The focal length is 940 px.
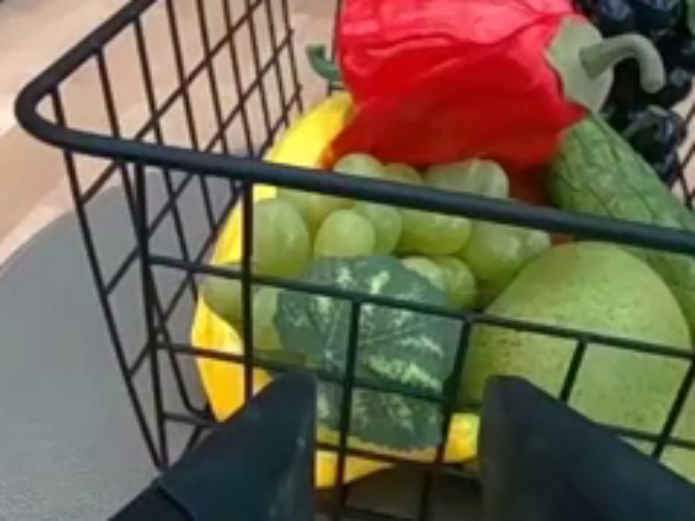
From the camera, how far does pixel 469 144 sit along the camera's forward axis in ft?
1.047

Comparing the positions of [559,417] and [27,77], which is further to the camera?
[27,77]

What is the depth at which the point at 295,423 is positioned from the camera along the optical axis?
9.0 cm

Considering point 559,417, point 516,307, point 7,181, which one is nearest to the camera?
point 559,417

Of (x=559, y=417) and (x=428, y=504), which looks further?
(x=428, y=504)

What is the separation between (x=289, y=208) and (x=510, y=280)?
72 mm

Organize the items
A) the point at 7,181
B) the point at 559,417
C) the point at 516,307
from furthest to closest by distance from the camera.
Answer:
the point at 7,181 > the point at 516,307 > the point at 559,417

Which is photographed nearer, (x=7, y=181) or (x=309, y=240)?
(x=309, y=240)

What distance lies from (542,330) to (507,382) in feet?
0.474

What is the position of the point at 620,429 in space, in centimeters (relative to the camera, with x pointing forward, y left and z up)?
(26.0, -7.5, -4.6)

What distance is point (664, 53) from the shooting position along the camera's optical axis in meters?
0.381

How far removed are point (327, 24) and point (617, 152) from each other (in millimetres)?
386

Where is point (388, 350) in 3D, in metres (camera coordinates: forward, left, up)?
(0.262, -0.011, -0.025)

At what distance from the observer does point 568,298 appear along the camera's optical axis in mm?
272

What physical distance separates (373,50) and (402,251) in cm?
6.9

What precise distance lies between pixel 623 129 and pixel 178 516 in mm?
354

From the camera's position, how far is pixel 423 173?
328 millimetres

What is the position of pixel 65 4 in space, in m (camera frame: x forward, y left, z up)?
(0.684, 0.208, 0.188)

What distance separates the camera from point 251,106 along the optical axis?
0.542 metres

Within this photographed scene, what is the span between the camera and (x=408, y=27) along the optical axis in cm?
30.7

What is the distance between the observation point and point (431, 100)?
30.8 cm

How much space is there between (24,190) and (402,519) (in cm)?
25.7

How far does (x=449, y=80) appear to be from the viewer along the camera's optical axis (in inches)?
11.96
